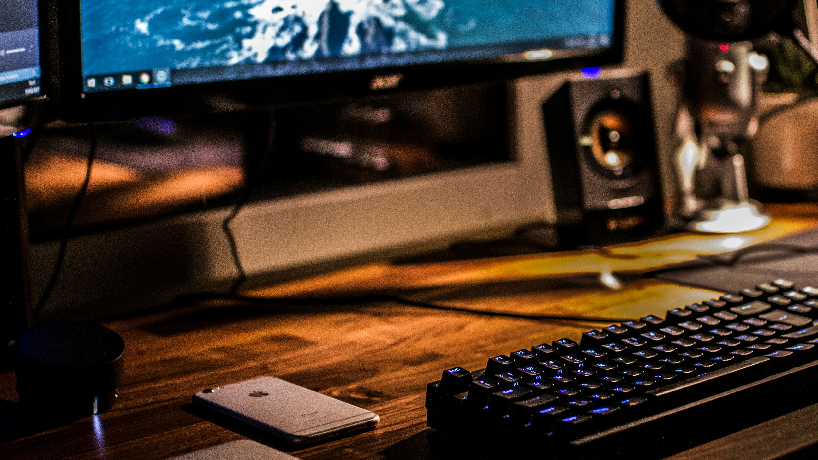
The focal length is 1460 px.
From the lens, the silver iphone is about 92 cm away.
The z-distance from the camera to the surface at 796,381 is 93 cm.
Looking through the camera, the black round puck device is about 93 cm away.
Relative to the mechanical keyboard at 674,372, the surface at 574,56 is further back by 52 cm.
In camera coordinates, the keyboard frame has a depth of 88 cm.
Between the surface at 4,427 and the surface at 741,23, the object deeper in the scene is the surface at 741,23.
